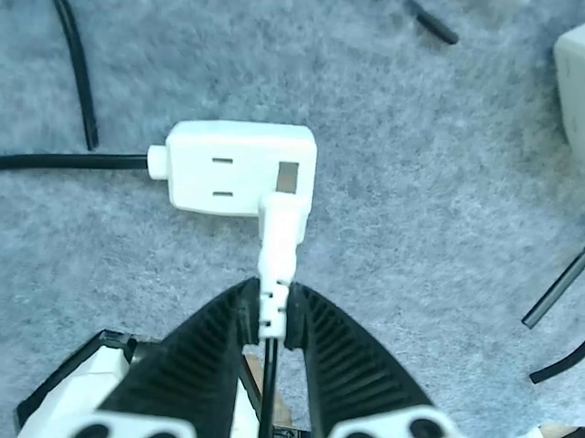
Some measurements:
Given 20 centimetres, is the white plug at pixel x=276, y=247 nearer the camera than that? yes
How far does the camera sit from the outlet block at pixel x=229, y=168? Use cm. approx. 13.5 centimetres
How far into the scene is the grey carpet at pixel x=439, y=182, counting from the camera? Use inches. approx. 6.3 inches
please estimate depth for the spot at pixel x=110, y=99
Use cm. approx. 14.1 centimetres
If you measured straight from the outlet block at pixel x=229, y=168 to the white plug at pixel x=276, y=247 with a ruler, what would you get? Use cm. approx. 3.1 centimetres
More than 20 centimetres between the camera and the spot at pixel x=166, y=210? no
